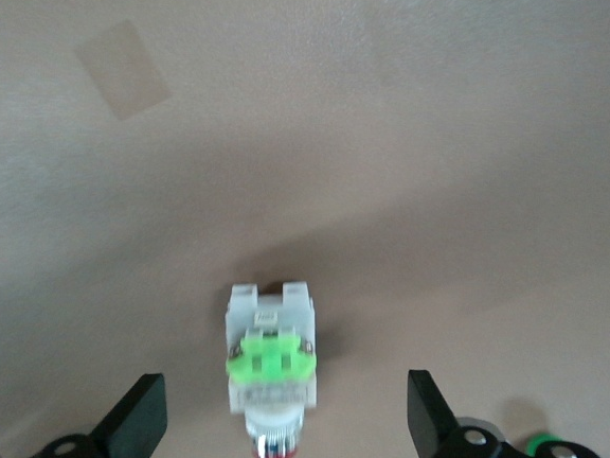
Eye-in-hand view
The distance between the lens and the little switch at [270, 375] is 172 millimetres.
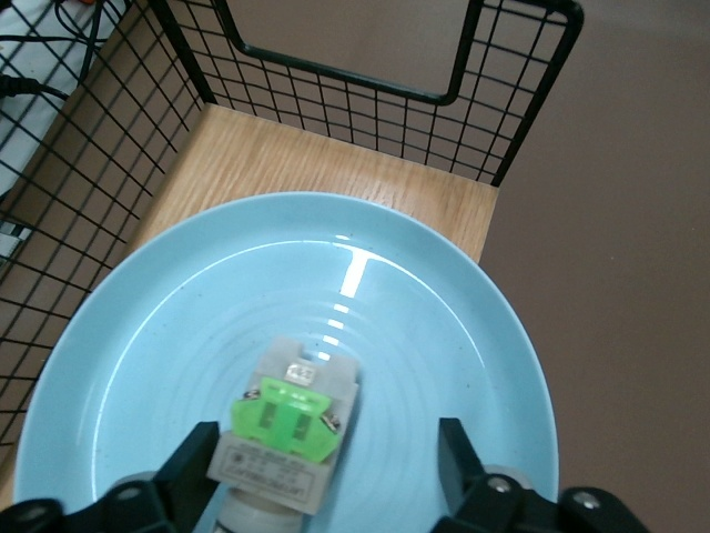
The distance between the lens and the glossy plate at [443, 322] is 175 millimetres.
